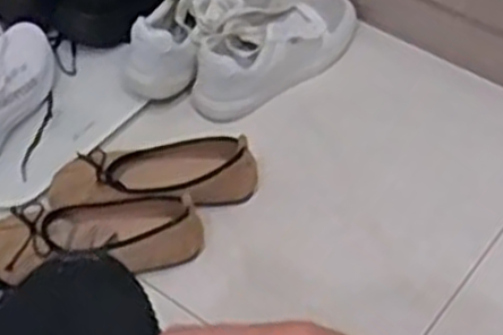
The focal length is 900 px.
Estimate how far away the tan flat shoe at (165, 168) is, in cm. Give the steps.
Edges: (56, 174), (259, 173)
True size across the line of sight ≈ 23.5 cm
Apparent size = sqrt((259 - 56)^2 + (174 - 173)^2) = 203 px
Distance from the camera = focal length * true size / apparent size = 900 * 23.5 / 203 = 104.2 cm
